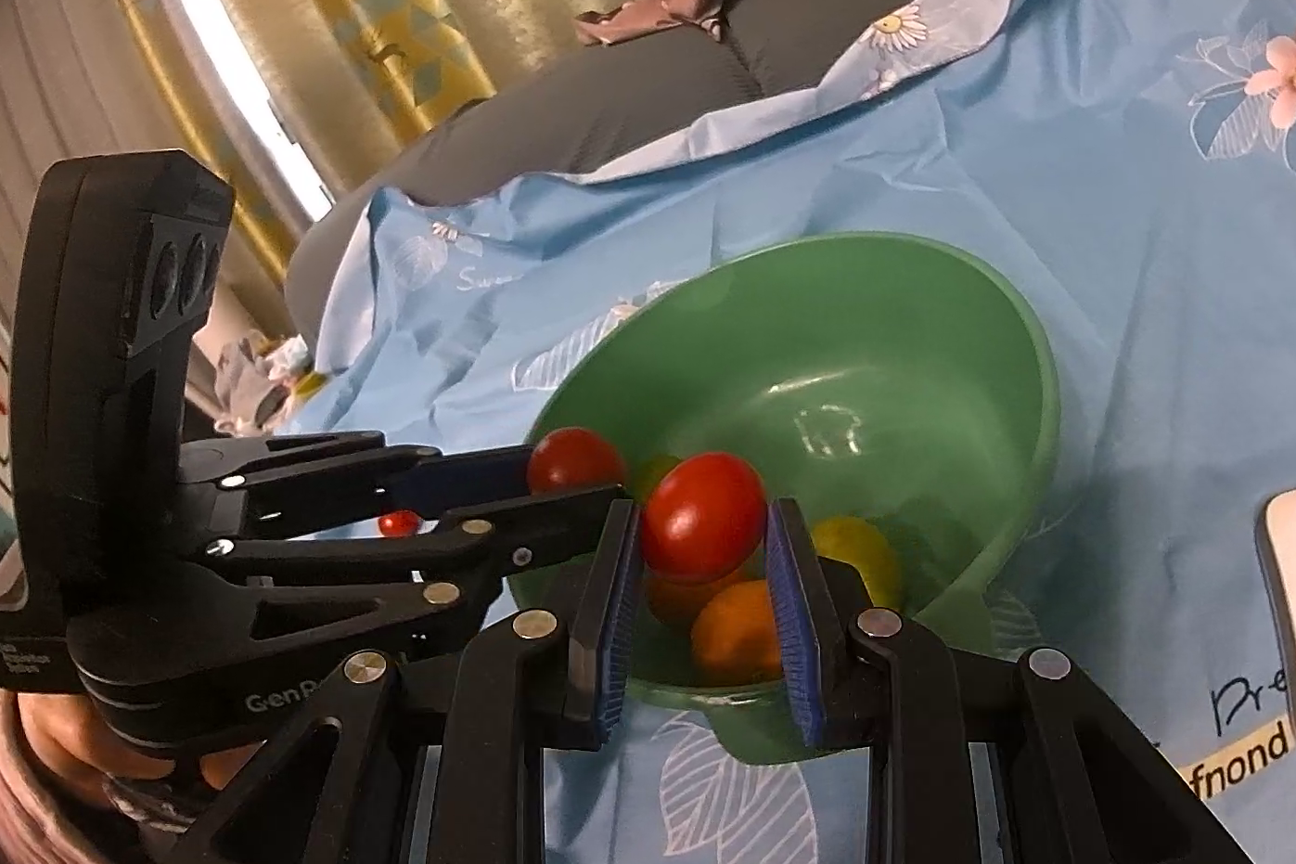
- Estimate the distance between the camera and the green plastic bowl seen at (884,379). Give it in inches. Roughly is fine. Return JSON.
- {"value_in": 10}
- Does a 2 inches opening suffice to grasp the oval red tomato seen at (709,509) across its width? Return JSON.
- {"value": true}
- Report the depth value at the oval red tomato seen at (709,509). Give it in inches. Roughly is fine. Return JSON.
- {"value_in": 4}
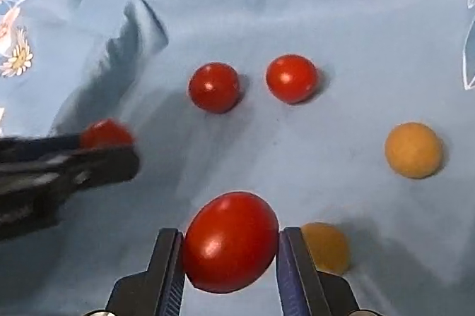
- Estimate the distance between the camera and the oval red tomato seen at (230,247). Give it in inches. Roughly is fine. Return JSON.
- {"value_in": 4}
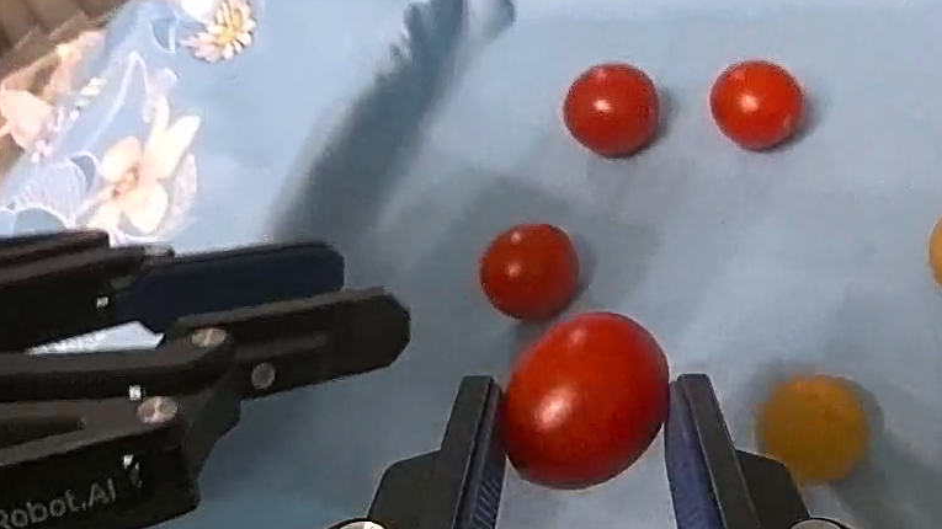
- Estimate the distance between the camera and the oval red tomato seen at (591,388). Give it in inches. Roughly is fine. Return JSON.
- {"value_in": 4}
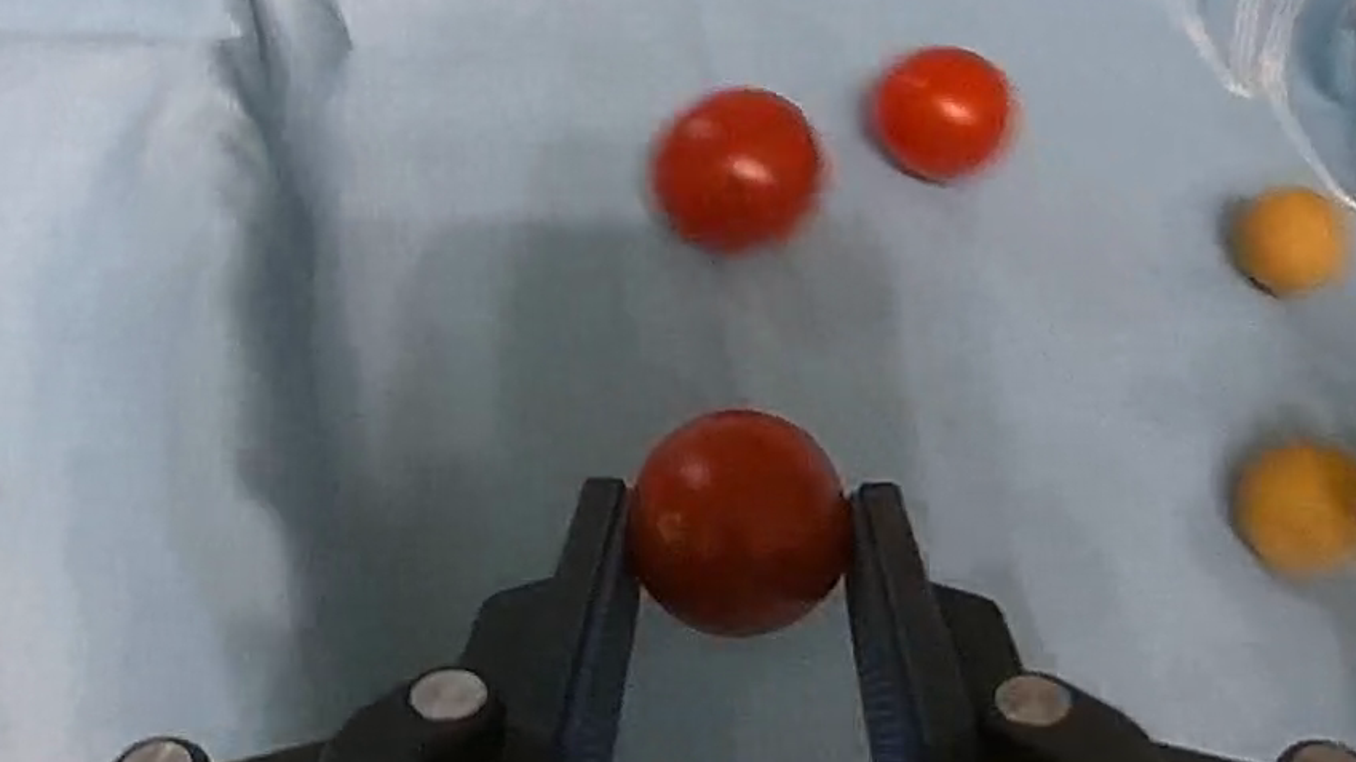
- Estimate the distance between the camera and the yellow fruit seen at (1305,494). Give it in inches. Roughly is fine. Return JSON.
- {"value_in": 6}
